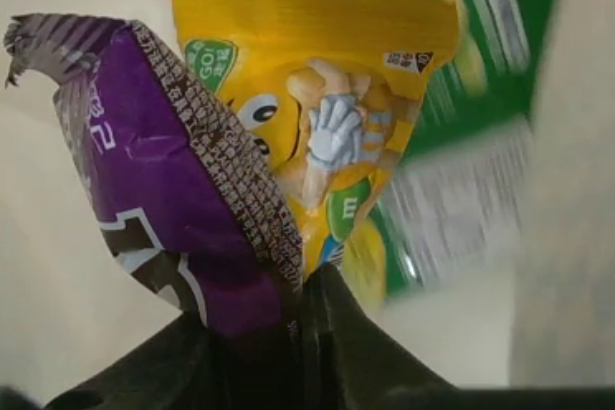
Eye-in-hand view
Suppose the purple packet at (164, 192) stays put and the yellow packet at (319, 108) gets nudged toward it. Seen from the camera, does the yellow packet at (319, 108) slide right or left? left
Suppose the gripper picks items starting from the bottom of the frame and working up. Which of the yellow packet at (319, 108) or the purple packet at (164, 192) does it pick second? the yellow packet
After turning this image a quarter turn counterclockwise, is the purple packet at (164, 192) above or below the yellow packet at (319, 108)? below
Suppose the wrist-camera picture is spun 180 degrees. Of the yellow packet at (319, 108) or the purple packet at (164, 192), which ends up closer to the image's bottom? the yellow packet
